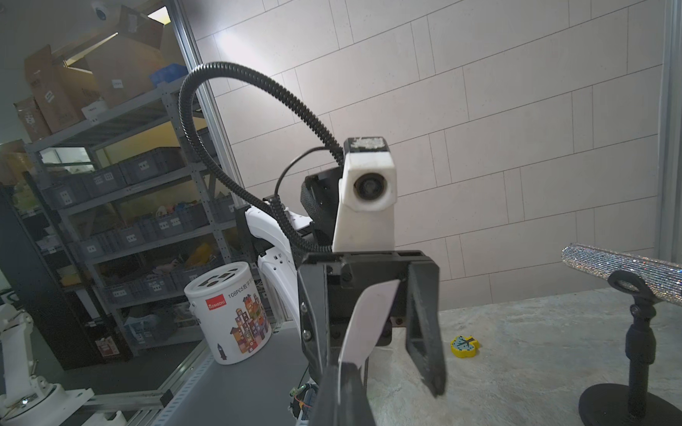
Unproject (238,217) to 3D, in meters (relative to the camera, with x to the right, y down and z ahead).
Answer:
(-0.186, 0.010, 0.466)

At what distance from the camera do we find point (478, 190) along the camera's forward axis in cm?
67.5

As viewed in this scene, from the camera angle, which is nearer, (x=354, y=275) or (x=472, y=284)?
(x=354, y=275)

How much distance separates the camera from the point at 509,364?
486 millimetres

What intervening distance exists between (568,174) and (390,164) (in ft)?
2.225

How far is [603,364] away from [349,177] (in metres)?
0.583

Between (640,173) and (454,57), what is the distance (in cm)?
48.1

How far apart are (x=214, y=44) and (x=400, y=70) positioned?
49.4 centimetres

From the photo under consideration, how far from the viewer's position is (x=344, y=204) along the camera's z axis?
192mm

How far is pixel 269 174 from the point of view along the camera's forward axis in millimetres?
764

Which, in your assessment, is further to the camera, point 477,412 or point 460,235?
point 460,235

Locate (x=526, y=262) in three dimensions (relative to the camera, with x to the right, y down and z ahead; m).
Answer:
(0.493, 0.125, 0.687)

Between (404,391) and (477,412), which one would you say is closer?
(477,412)

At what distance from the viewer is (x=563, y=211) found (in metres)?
0.644

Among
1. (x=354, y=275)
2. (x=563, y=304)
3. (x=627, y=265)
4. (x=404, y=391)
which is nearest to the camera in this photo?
(x=354, y=275)

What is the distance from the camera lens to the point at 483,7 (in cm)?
59.0

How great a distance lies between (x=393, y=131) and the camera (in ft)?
2.252

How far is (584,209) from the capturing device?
0.633m

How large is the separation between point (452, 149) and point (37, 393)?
1.232 m

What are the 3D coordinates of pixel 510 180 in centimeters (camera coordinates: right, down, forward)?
(41.9, -7.3, 65.3)

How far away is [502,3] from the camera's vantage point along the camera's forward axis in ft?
1.910

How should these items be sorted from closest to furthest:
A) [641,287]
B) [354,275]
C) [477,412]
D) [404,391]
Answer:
[354,275] < [641,287] < [477,412] < [404,391]

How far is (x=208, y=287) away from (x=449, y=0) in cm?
85.8
